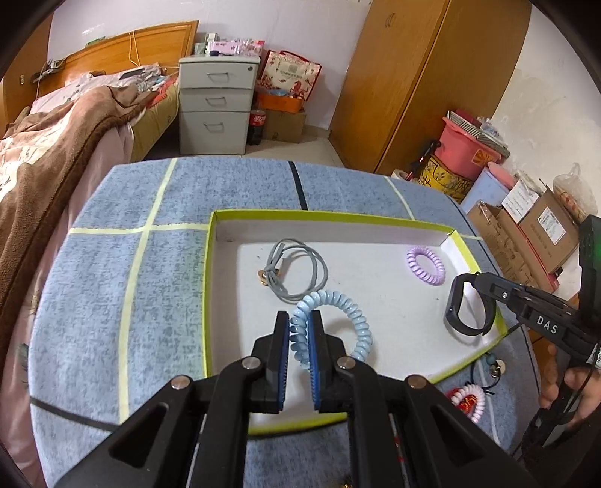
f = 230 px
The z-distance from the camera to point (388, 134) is 86.7 centimetres.
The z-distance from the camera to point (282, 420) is 11.6 centimetres.
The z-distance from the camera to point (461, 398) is 12.9 centimetres.
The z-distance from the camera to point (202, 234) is 18.8 centimetres.
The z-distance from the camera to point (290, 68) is 104.1 centimetres.
